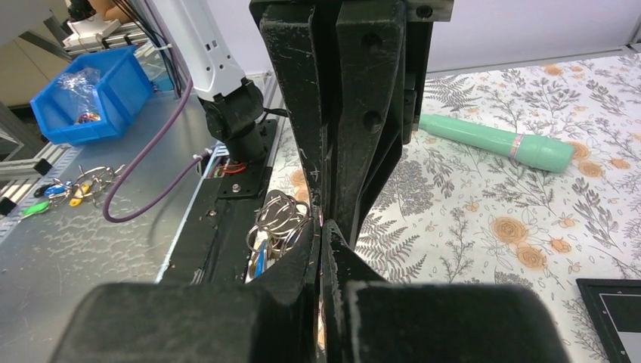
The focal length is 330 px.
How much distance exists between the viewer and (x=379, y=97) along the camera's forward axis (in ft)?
0.420

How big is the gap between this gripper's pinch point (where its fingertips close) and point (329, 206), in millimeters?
11

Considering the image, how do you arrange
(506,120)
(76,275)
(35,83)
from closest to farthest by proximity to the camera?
1. (76,275)
2. (506,120)
3. (35,83)

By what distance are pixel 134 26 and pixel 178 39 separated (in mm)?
1027

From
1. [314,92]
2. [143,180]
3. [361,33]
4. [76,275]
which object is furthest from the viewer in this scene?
[143,180]

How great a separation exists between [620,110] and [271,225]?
22.47 inches

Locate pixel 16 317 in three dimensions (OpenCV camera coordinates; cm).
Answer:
(-42.3, 18.2, 44.6)

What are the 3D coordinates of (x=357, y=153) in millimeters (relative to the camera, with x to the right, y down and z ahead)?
(15, -14, 143)

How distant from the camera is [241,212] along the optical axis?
0.505 meters

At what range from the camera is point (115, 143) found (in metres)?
0.710

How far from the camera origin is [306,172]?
156mm

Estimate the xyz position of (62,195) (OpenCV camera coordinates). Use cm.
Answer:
(-49.4, 2.0, 61.1)

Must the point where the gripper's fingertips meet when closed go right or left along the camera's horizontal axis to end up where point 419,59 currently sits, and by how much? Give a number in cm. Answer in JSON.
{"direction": "right", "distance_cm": 4.6}

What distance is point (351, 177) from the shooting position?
0.149m

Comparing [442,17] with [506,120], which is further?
[506,120]

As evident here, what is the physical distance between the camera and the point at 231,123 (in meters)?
0.483

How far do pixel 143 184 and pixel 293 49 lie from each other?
0.571m

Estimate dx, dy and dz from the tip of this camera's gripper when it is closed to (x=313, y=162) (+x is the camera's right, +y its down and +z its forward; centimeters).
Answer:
(-0.4, -2.9, 0.3)

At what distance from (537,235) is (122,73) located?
84.3 centimetres

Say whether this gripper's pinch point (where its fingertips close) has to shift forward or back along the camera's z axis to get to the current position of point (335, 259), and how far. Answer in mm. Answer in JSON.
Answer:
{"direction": "back", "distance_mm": 55}

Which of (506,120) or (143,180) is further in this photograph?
(143,180)

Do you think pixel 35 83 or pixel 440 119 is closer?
pixel 440 119

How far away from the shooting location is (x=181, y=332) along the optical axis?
3.0 cm

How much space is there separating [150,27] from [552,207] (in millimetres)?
829

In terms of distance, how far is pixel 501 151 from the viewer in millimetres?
473

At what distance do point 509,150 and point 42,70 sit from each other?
3229 millimetres

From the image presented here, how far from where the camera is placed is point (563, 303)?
0.338 metres
